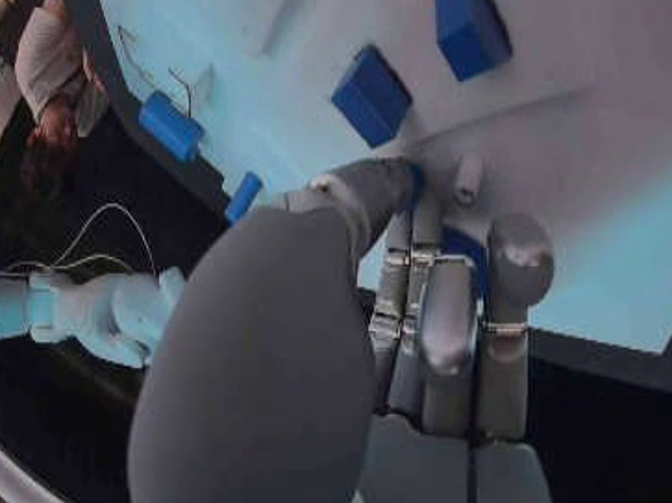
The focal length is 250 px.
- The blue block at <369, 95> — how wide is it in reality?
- 2.0 centimetres
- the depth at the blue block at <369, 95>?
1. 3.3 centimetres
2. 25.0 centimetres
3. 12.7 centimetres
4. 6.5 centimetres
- 4. 6.5 centimetres
